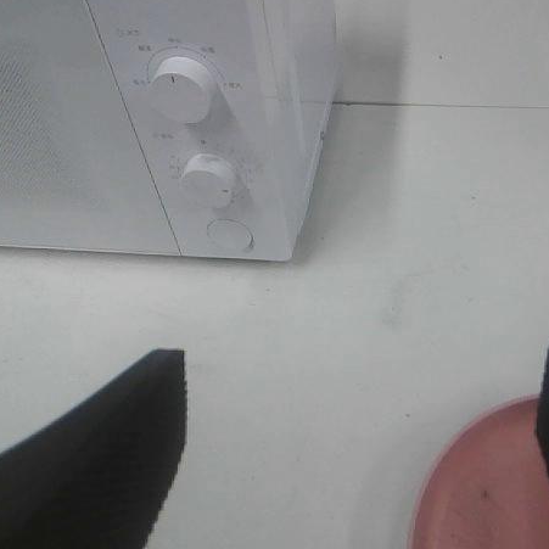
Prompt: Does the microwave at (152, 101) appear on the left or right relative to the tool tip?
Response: left

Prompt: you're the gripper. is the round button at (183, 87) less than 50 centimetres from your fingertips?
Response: yes

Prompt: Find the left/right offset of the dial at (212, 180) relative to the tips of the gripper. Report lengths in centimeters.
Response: left: 9.6 centimetres

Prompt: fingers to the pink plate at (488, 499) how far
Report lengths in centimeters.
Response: 29.4 centimetres

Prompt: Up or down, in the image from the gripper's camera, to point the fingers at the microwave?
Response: up

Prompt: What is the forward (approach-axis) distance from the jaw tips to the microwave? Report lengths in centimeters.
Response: 27.8 centimetres

